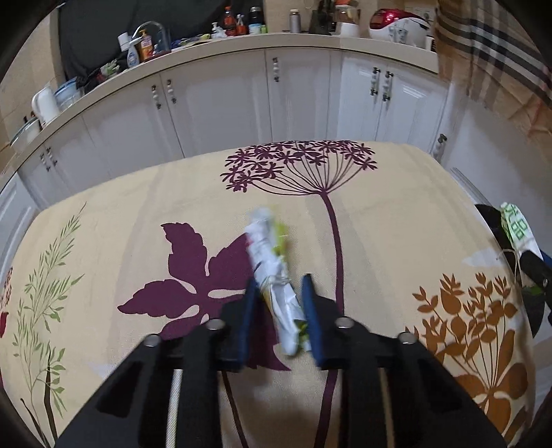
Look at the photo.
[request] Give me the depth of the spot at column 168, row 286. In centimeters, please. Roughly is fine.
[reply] 13 centimeters
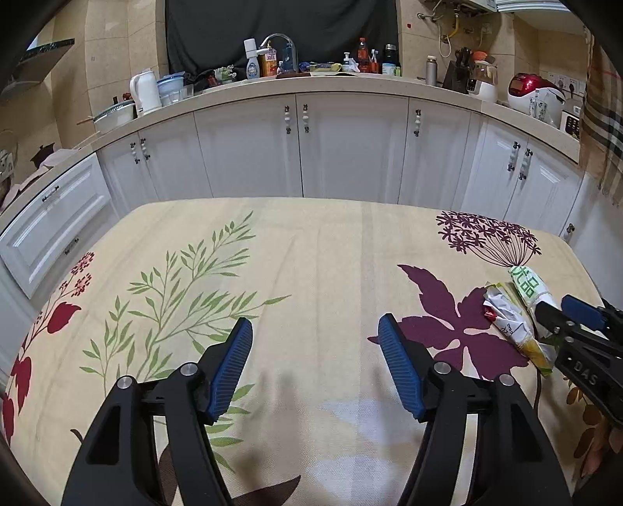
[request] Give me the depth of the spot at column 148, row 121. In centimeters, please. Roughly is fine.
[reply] 74 centimeters
